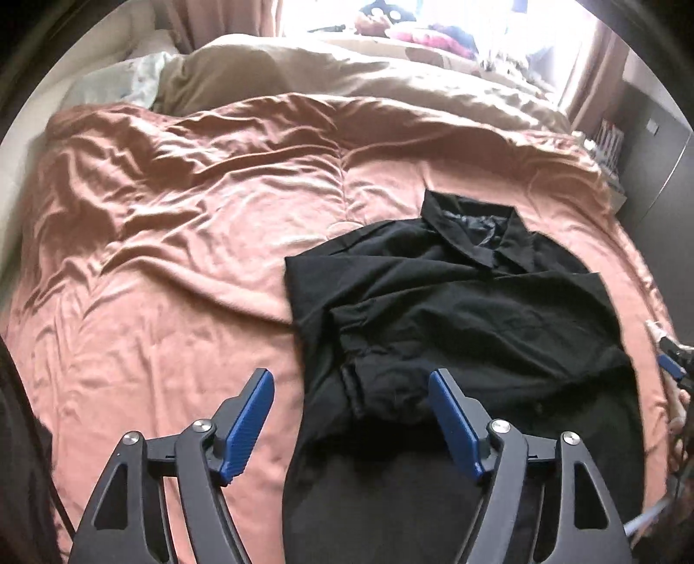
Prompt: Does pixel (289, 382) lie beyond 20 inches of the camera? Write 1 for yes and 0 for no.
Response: 0

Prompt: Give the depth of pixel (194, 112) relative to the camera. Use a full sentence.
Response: In camera coordinates, pixel (194, 112) has a depth of 19.0 inches.

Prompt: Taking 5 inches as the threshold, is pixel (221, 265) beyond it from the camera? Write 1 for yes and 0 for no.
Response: 1

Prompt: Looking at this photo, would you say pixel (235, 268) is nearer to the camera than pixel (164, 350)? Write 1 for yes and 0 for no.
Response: 0

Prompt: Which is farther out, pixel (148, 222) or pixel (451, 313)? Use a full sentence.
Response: Between pixel (451, 313) and pixel (148, 222), the one that lies farther from the camera is pixel (148, 222).

